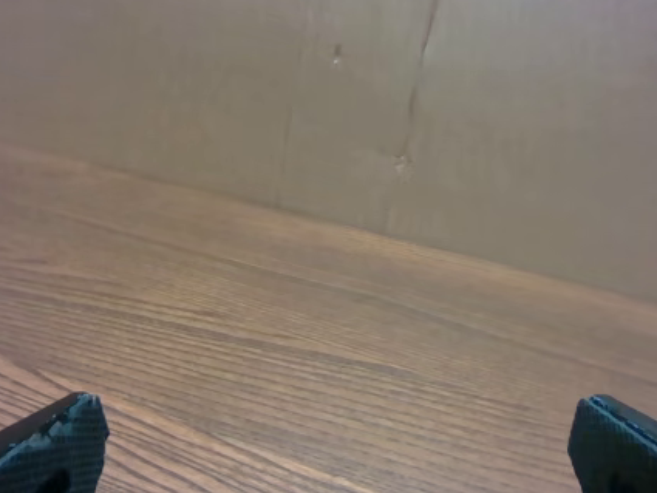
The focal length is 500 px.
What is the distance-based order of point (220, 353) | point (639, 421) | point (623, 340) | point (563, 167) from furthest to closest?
point (563, 167) → point (623, 340) → point (220, 353) → point (639, 421)

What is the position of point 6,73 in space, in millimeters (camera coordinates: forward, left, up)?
(724, 466, 251)

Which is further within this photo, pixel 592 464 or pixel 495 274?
pixel 495 274

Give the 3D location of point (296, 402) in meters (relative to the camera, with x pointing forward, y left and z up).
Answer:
(0.361, 0.023, -0.112)

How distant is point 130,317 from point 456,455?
10.99 inches

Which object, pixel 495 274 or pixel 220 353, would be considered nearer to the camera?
pixel 220 353

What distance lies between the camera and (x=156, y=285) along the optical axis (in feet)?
1.555

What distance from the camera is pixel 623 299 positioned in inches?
23.00

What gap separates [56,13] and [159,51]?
0.158 meters

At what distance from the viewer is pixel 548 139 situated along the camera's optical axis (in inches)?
22.08

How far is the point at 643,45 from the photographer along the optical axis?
50.3 cm

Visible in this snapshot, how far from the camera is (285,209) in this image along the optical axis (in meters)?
0.682

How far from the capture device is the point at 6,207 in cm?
57.3

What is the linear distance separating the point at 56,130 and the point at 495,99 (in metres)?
0.615

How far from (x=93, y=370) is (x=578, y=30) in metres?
0.556

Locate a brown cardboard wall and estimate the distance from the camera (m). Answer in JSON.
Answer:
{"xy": [467, 101], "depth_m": 0.570}

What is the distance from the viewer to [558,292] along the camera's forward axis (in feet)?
1.894

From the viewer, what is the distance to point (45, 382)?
346mm
